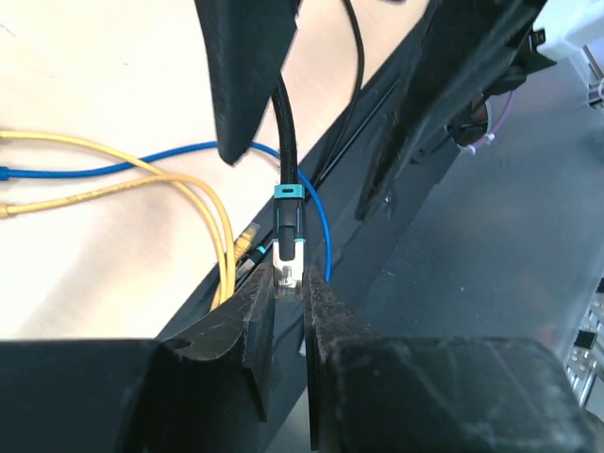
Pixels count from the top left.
1. Range to the spot at pixel 560,95 in centimetres?
It's about 59.7 cm away.
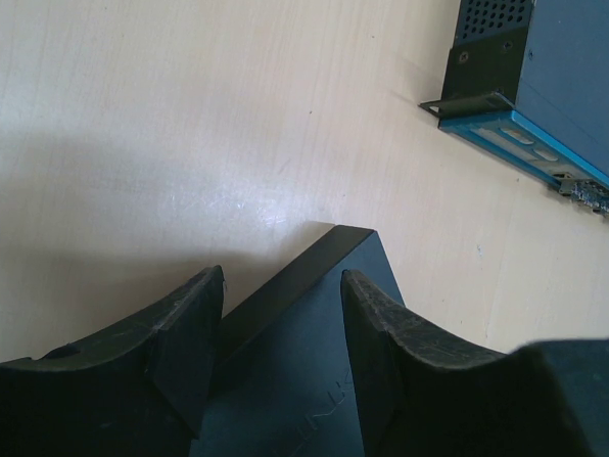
2. Range to the spot at pixel 95,273 in centimetres?
It's about 12.9 cm away.
